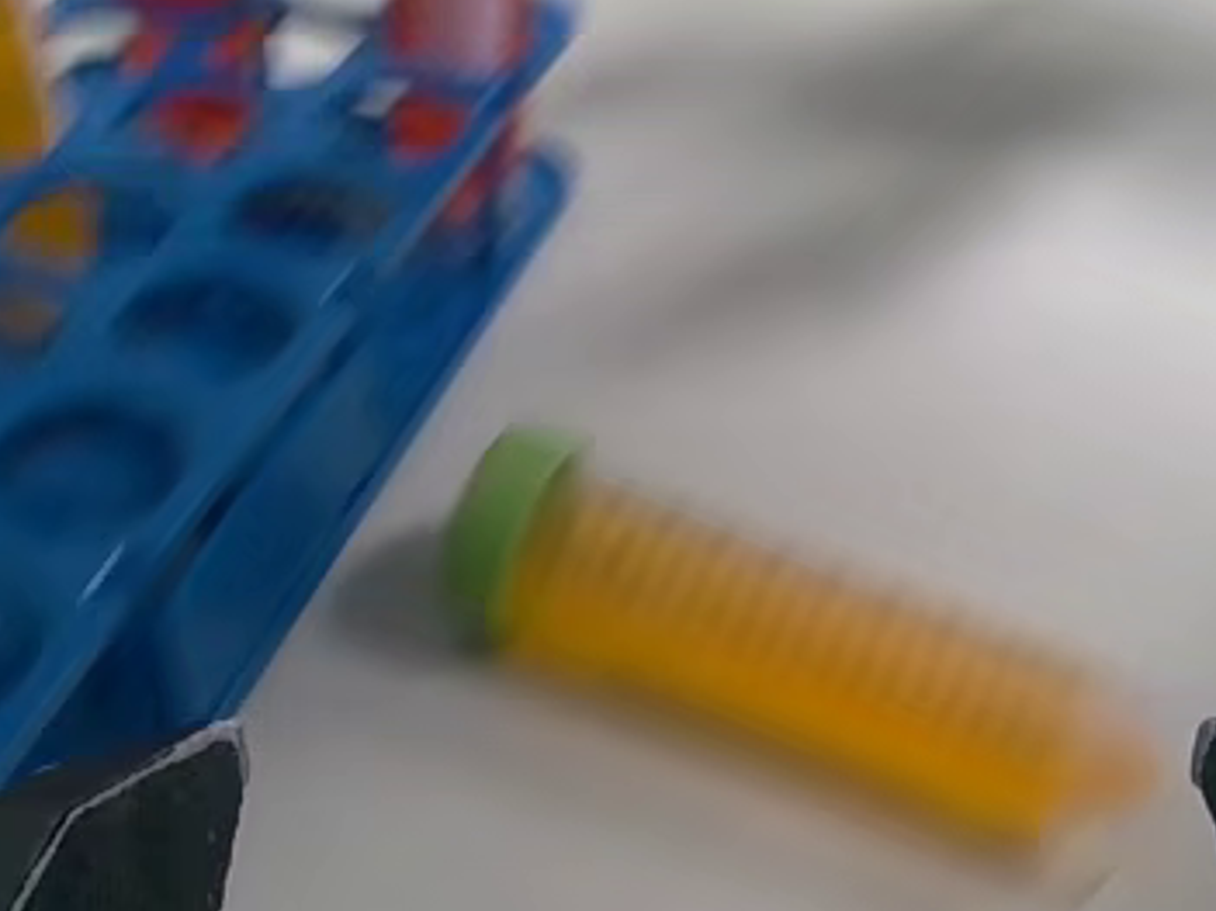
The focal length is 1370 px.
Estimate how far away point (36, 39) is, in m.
0.224
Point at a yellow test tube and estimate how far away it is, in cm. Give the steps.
Pixel: (583, 576)
Edges: (763, 739), (836, 574)
Size in the image = √((836 − 763)² + (739 − 574)²) = 180 px
Real size ≈ 2.8 cm
Depth = focal length × real size ÷ size in the image = 1370 × 2.8 ÷ 180 = 21.3 cm
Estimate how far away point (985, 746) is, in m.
0.197
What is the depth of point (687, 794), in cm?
21.4
